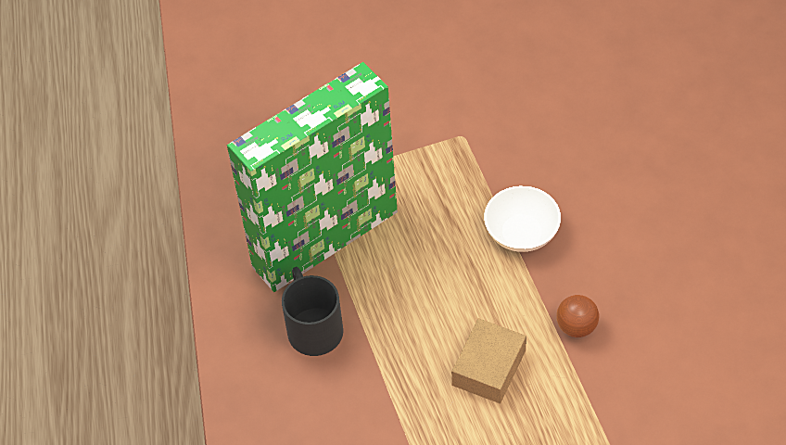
From the lens, the point at (726, 245) is about 2.35 metres away.
The camera's distance to the bowl at (522, 218) comes out to 2.39 metres.
Looking through the camera, the ball at (577, 316) is about 2.23 metres away.
Looking through the camera, the mug at (312, 314) is about 2.31 metres away.
